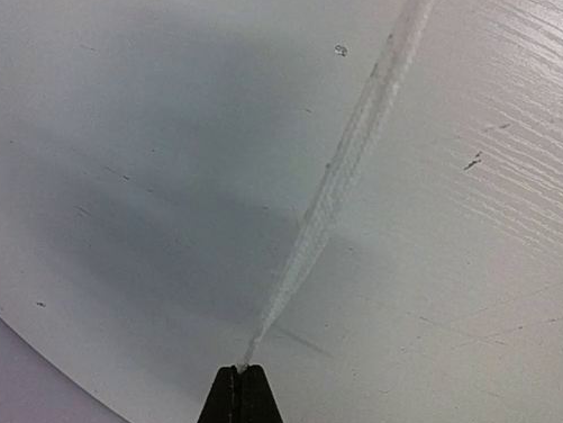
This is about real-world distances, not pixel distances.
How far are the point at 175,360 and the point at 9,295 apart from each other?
20.6cm

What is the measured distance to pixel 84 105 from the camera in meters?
0.176

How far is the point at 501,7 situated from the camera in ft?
0.334

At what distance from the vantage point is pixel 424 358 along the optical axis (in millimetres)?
165

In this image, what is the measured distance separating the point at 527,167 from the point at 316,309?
11.0 centimetres

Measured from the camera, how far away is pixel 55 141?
0.194 m

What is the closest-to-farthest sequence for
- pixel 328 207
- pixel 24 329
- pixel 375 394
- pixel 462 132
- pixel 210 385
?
1. pixel 462 132
2. pixel 328 207
3. pixel 375 394
4. pixel 210 385
5. pixel 24 329

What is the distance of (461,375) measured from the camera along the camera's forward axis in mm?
162

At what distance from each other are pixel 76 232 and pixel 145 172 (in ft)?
0.262

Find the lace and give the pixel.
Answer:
(365, 136)

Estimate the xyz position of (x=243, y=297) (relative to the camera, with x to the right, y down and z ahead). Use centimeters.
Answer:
(-1.9, 4.3, 18.7)

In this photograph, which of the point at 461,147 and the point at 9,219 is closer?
the point at 461,147

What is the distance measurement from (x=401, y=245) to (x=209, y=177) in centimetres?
8.7

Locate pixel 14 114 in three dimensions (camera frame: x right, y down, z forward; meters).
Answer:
(-0.173, -0.062, 0.201)

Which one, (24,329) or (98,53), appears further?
(24,329)

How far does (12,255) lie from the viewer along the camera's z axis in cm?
26.6

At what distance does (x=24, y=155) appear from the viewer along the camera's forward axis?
0.211 m

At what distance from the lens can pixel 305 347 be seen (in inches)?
7.32
